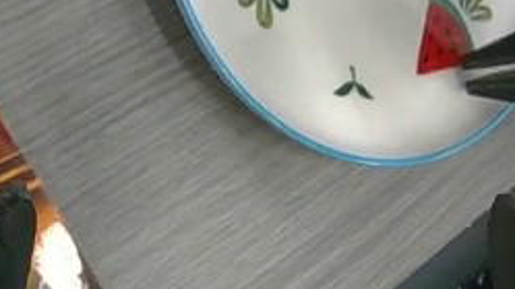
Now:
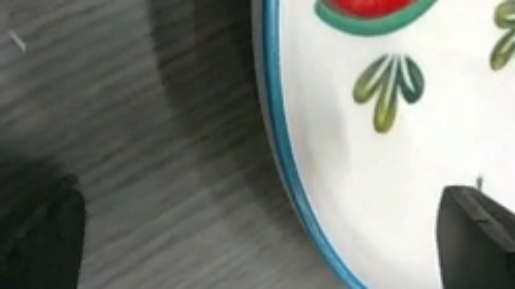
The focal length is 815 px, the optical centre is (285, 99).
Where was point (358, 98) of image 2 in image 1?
[243, 3]
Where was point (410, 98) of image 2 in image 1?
[280, 7]
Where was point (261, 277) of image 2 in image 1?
[211, 135]
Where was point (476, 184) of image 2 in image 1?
[350, 72]
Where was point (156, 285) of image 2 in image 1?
[140, 131]
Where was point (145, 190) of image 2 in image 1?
[123, 65]
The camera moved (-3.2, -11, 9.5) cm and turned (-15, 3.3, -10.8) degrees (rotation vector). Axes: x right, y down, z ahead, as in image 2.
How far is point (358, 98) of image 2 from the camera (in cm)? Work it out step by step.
Same point in image 1: (243, 3)
Lens distortion: small
With the camera's turn undone = (243, 3) rotated by (15, -3.3, 10.8) degrees = (232, -237)
Disparity in y = -237 - 98 = -335 px
Pixels from centre = -237 - 99 = -336 px
Depth = (focal length * move down - pixels from centre * move ahead) / disparity = (815 * (-11) - (-336) * 9.5) / (-335) = (-8965 - (-3192)) / (-335) = -5773 / (-335) = 17.2 cm
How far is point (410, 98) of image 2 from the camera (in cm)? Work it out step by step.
Same point in image 1: (280, 7)
Lens distortion: small
With the camera's turn undone = (280, 7) rotated by (15, -3.3, 10.8) degrees = (271, -224)
Disparity in y = -224 - 98 = -322 px
Pixels from centre = -224 - 99 = -323 px
Depth = (focal length * move down - pixels from centre * move ahead) / disparity = (815 * (-11) - (-323) * 9.5) / (-322) = (-8965 - (-3068.5)) / (-322) = -5896.5 / (-322) = 18.3 cm
